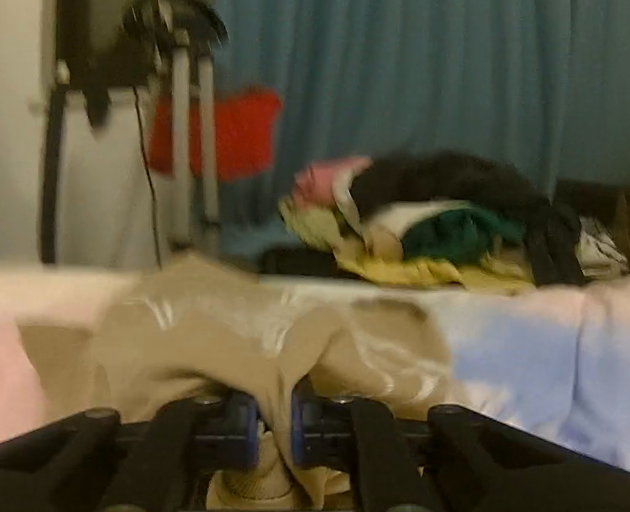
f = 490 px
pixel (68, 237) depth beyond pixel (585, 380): 1183 mm
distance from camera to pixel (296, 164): 1314 mm
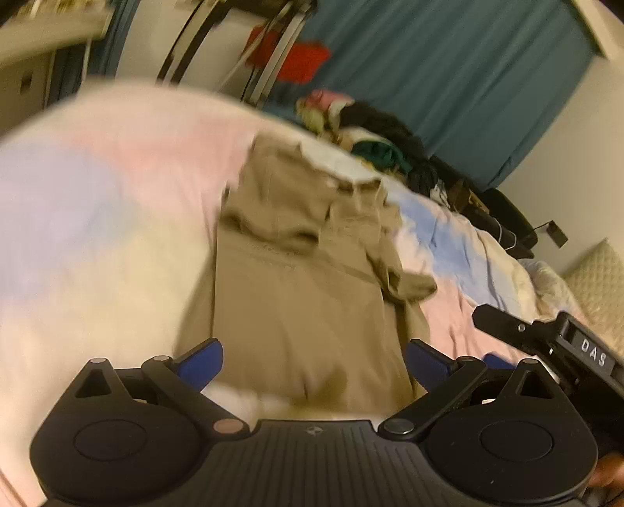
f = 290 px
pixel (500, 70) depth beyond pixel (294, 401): 842 mm
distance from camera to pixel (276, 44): 824 mm
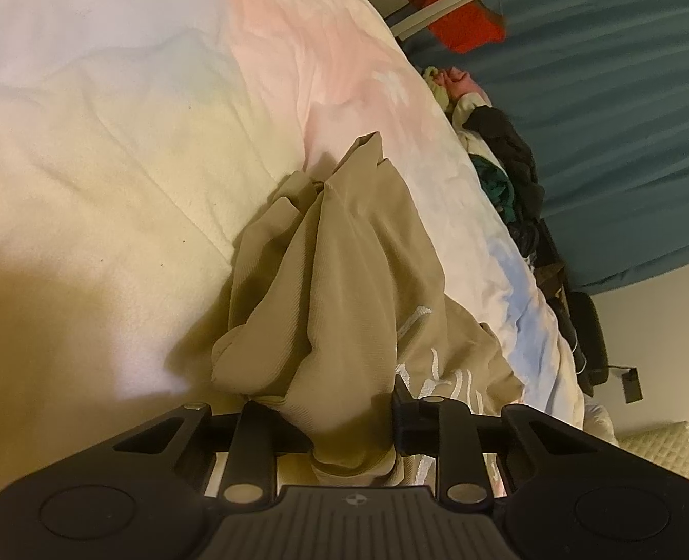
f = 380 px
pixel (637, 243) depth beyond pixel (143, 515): 1364 mm
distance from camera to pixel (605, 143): 1208 mm
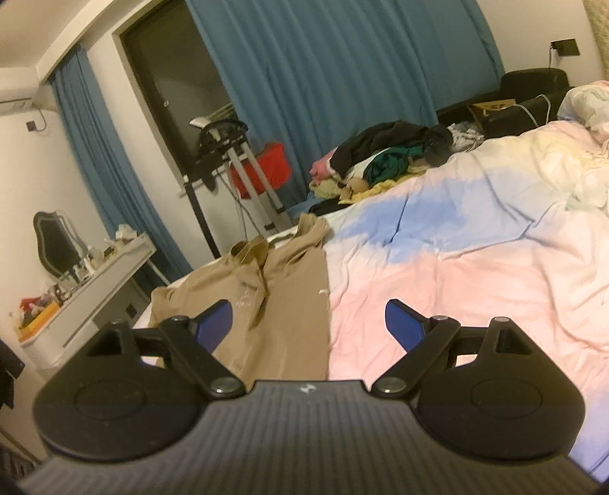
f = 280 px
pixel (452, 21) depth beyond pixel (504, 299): 777 mm
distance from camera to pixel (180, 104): 1602 mm
